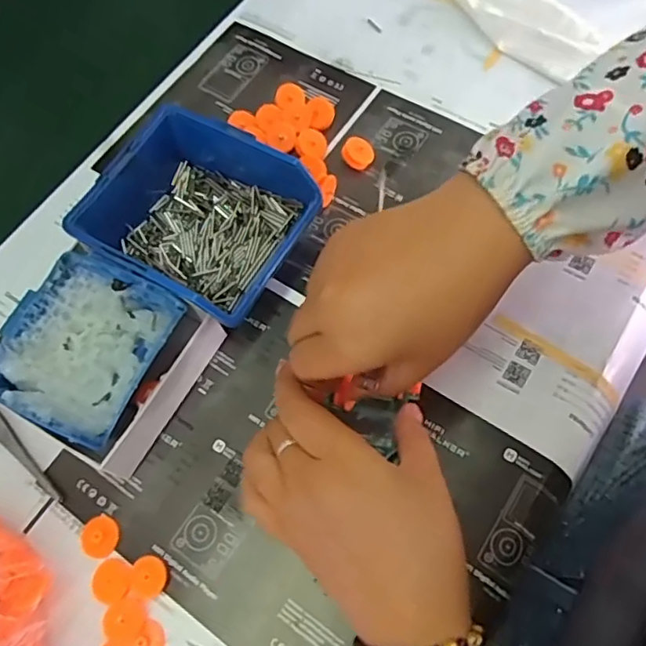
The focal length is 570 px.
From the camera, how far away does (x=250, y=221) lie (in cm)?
38.4

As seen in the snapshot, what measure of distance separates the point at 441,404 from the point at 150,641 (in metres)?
0.208

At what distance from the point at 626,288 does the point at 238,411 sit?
25.9cm

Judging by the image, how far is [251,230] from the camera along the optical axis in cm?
38.3

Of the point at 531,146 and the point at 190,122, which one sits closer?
the point at 531,146

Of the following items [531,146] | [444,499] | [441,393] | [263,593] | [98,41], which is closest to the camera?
[531,146]

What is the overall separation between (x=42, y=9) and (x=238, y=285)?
0.714 m

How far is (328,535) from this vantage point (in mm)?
260

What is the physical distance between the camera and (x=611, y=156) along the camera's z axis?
239mm

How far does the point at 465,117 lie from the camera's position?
43.2 cm

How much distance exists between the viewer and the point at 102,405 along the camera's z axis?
1.130 feet

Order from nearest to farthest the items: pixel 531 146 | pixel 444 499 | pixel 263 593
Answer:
pixel 531 146 < pixel 444 499 < pixel 263 593

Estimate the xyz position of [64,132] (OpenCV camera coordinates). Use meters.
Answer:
(-0.401, -0.296, 0.886)

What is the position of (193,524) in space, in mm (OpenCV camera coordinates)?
(-75, 116, 330)

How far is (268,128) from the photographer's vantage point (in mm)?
423

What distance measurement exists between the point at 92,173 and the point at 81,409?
19.4 centimetres

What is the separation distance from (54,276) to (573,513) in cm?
42.2

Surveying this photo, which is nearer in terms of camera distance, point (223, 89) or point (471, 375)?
point (471, 375)

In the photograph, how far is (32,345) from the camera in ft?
1.106

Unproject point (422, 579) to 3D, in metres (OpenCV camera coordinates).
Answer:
(0.044, 0.113, 0.251)

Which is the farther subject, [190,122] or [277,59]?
[277,59]

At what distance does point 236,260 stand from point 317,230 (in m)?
0.062

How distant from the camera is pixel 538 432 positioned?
1.100 feet
